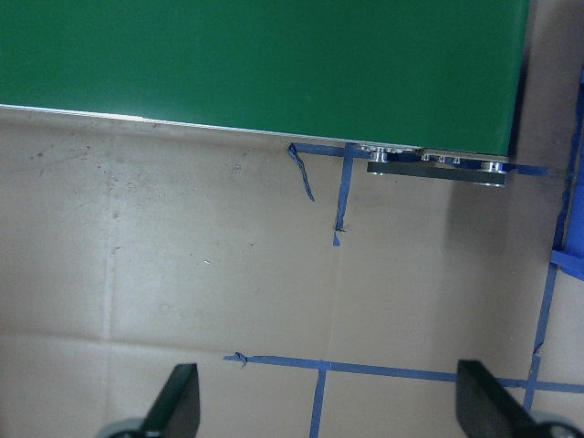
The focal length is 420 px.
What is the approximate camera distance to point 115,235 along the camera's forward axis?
46.5 centimetres

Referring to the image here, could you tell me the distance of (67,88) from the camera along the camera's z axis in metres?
0.38

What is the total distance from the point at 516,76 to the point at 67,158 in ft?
1.49

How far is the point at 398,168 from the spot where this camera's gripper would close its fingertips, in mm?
278

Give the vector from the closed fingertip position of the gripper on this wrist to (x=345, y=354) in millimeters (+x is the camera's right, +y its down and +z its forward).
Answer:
(46, 95, 319)

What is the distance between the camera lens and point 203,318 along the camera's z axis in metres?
0.47

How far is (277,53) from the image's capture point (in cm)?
37.7

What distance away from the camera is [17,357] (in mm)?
482

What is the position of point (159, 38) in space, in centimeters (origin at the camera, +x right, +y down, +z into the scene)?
(-12.0, -16.0, 37.6)

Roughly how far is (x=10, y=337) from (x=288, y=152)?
37.8 cm

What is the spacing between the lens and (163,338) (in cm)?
47.8

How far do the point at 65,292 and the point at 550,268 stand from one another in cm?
53.8

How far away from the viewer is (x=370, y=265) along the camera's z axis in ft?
1.53

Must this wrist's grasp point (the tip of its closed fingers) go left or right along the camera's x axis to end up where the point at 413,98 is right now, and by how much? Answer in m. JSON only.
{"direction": "right", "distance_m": 0.096}

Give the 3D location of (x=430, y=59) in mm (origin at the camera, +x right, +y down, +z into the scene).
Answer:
(121, -141, 377)

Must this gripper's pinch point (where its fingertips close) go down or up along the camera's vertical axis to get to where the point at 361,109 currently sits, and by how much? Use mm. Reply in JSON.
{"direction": "up", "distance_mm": 156}

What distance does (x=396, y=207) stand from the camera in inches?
18.10

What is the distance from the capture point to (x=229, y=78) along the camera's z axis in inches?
14.95

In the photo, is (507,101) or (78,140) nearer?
(507,101)

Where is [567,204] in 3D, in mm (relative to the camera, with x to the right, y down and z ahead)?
(296, -15, 458)

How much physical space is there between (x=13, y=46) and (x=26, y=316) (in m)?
0.29

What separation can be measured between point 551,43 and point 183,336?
1.654 ft

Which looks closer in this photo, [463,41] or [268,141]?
[463,41]

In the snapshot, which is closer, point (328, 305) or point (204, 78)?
point (204, 78)

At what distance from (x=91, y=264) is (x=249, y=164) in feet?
0.68
